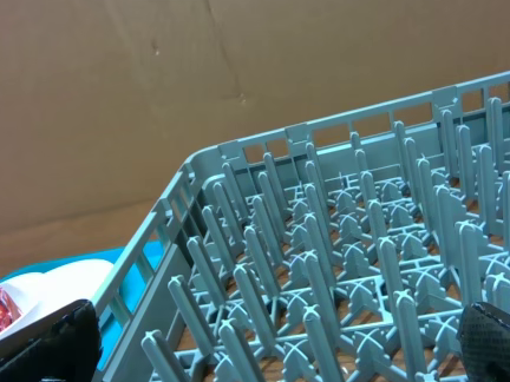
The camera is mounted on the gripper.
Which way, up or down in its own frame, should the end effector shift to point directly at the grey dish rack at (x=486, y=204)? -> Down.
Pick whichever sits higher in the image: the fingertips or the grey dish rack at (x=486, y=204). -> The grey dish rack at (x=486, y=204).
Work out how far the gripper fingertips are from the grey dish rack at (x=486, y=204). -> Approximately 0.327 m.
